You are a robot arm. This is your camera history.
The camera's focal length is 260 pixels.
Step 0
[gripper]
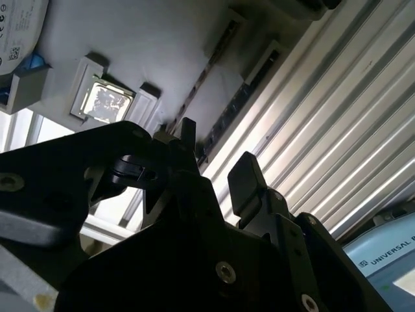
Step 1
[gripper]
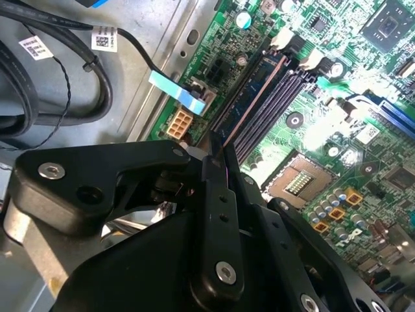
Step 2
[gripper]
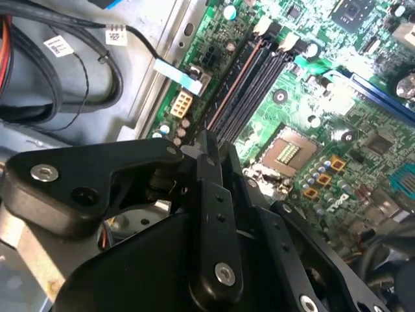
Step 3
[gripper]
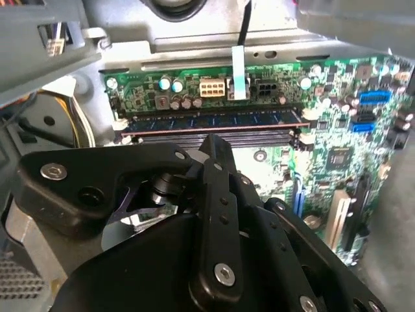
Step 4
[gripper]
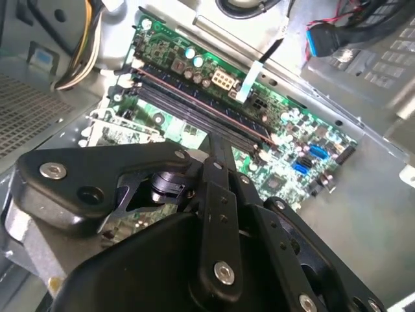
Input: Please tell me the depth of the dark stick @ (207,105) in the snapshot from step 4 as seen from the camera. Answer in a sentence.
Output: In camera coordinates, the dark stick @ (207,105) in the snapshot from step 4 has a depth of 22.2 cm.
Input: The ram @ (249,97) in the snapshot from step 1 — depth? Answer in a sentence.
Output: The distance between the lens and the ram @ (249,97) in the snapshot from step 1 is 15.8 cm.
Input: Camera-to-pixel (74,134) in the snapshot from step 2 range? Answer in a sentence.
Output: Pixel (74,134) in the snapshot from step 2 appears at a camera distance of 23.2 cm.
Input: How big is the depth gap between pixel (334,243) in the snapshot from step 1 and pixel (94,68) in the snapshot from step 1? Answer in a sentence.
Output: Taking pixel (94,68) in the snapshot from step 1 as the reference, pixel (334,243) in the snapshot from step 1 is farther away by 7.6 cm.
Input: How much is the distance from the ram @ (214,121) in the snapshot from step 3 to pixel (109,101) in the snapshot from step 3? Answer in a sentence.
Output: Going straight from the ram @ (214,121) in the snapshot from step 3 to pixel (109,101) in the snapshot from step 3 covers 8.8 cm.
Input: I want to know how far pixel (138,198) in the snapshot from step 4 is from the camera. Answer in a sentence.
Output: The camera sees pixel (138,198) in the snapshot from step 4 at a depth of 10.4 cm.
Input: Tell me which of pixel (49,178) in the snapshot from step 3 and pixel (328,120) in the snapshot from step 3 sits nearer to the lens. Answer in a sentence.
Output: Out of pixel (49,178) in the snapshot from step 3 and pixel (328,120) in the snapshot from step 3, closest to the camera is pixel (49,178) in the snapshot from step 3.
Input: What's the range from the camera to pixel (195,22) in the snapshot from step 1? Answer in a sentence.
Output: The depth at pixel (195,22) in the snapshot from step 1 is 15.3 cm.
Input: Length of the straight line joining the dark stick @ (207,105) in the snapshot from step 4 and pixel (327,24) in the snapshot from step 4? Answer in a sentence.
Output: The distance from the dark stick @ (207,105) in the snapshot from step 4 to pixel (327,24) in the snapshot from step 4 is 10.7 cm.
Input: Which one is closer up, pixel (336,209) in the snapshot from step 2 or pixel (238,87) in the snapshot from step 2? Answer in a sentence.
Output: Of pixel (336,209) in the snapshot from step 2 and pixel (238,87) in the snapshot from step 2, the one in front from the camera's view is pixel (238,87) in the snapshot from step 2.
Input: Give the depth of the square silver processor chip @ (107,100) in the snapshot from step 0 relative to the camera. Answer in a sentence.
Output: The camera's distance to the square silver processor chip @ (107,100) in the snapshot from step 0 comes out to 21.1 cm.
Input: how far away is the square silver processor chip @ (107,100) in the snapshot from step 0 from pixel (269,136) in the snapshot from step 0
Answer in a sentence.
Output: The direct distance between pixel (269,136) in the snapshot from step 0 and the square silver processor chip @ (107,100) in the snapshot from step 0 works out to 14.9 cm.
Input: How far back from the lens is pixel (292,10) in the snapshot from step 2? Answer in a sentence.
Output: Pixel (292,10) in the snapshot from step 2 sits 17.1 cm from the camera.
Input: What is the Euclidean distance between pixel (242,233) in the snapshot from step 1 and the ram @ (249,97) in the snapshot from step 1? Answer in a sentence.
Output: The 3D distance between pixel (242,233) in the snapshot from step 1 and the ram @ (249,97) in the snapshot from step 1 comes to 9.4 cm.
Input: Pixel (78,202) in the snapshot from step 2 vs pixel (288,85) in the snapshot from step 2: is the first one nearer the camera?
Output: Yes
